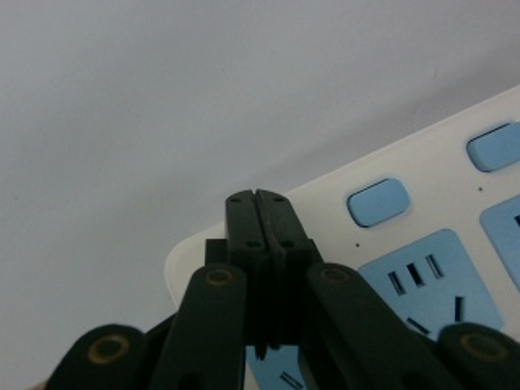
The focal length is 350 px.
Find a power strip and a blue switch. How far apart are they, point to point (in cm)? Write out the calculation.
Power strip: at (459, 194), depth: about 11.1 cm
Blue switch: at (502, 147), depth: about 11.0 cm
Difference in the image plane: about 2.0 cm
Depth difference = 11.1 - 11.0 = 0.1 cm
Straight-line distance = sqrt(difference in the image plane^2 + depth difference^2) = sqrt(2.0^2 + 0.1^2) = 2.0 cm
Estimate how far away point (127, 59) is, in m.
0.163
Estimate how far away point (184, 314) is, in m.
0.061
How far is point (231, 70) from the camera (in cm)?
15.8
